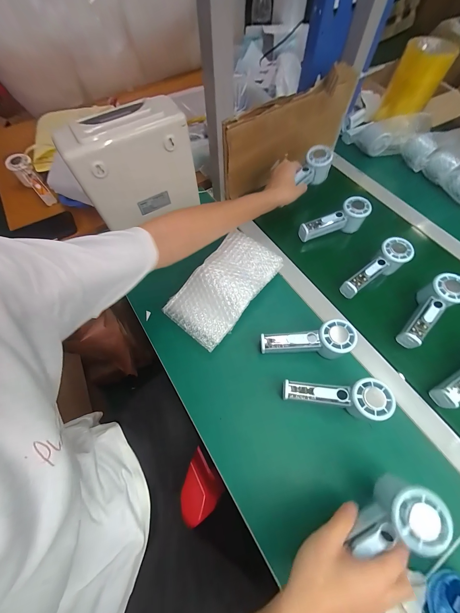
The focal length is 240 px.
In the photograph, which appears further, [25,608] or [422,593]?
[422,593]

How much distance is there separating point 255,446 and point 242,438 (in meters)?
0.03

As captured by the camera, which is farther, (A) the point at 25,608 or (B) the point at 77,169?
(B) the point at 77,169

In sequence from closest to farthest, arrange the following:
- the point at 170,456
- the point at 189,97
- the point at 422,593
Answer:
the point at 422,593, the point at 170,456, the point at 189,97

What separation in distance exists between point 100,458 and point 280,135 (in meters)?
0.73

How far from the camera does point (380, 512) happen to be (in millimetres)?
283

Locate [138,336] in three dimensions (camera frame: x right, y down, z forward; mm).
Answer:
(-402, 134, 1039)

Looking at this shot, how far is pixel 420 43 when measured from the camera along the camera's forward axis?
21.97 inches

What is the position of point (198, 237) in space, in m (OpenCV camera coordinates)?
(-0.051, -0.114, 0.388)

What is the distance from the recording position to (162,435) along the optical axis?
42.2 cm

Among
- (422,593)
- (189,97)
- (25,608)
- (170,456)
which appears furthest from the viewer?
(189,97)

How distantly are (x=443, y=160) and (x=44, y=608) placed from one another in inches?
39.93

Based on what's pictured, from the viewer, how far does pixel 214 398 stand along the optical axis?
44.4 centimetres

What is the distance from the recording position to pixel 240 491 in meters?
0.39

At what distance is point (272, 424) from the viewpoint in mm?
428

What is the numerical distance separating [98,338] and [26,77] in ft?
2.77

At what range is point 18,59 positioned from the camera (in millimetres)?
663

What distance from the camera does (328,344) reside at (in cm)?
38.4

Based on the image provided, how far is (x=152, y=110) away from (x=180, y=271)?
0.810ft

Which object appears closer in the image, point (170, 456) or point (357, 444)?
point (357, 444)

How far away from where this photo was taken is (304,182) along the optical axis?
0.54 meters

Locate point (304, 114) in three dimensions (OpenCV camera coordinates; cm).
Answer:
(16.0, -41.3, 50.7)

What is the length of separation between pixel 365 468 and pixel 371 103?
1054mm
